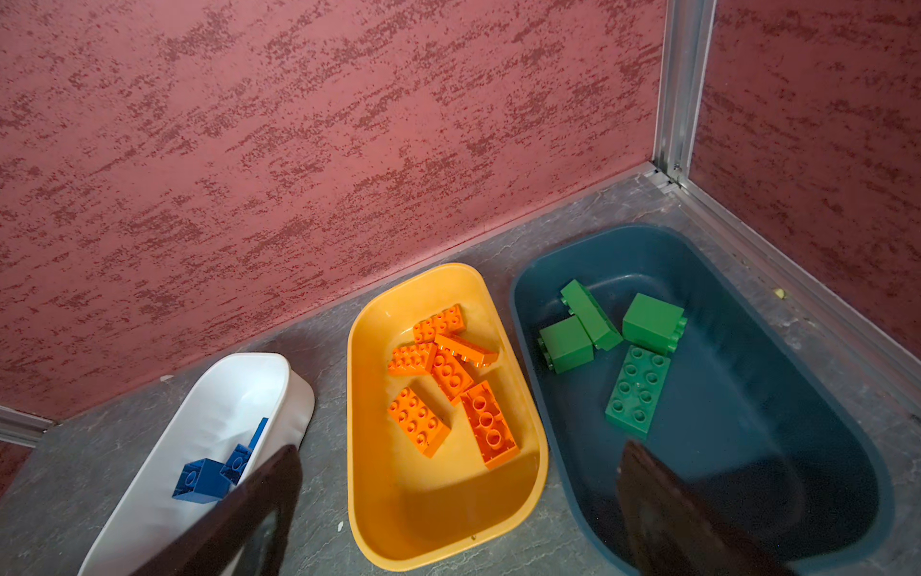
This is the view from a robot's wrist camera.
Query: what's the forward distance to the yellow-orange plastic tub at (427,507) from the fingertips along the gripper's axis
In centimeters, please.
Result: Approx. 11.1 cm
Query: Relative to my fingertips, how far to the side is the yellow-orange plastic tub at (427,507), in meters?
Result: 0.022 m to the left
